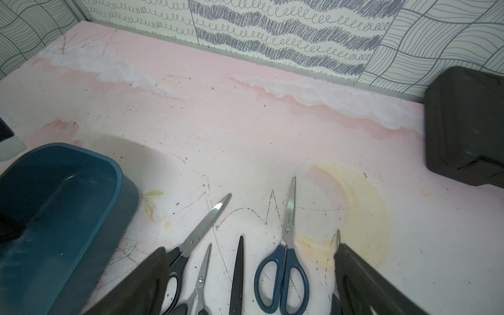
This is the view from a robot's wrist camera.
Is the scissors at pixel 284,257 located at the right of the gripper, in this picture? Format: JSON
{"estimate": true}
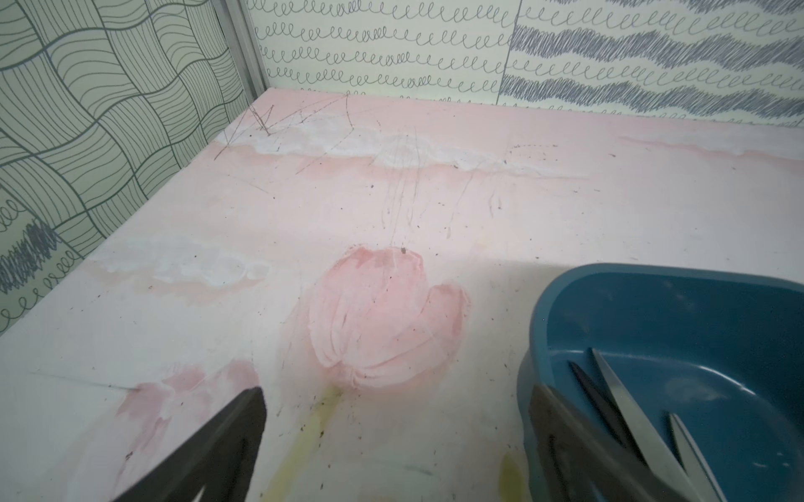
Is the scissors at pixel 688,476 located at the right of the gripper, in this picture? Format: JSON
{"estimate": true}
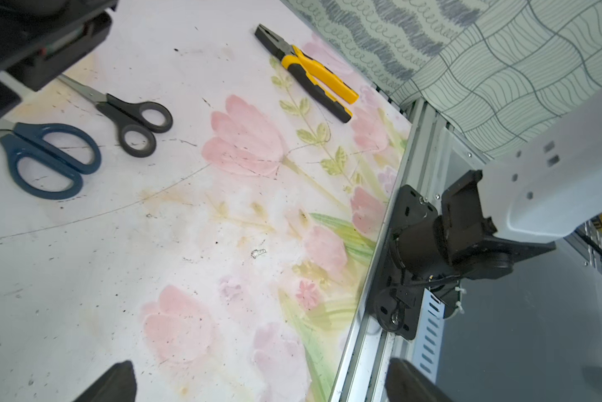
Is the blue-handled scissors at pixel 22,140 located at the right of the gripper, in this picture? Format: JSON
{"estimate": false}
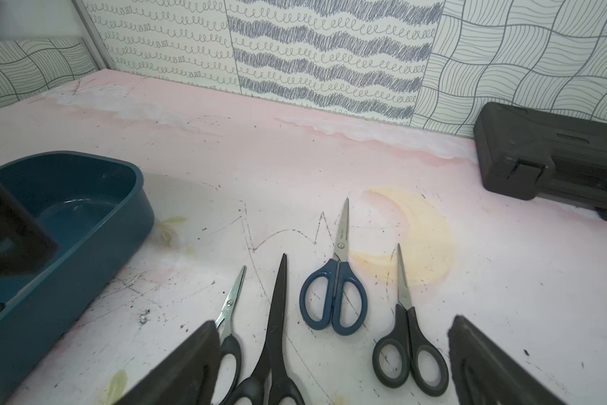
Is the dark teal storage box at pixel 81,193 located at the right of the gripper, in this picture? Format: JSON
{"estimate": false}
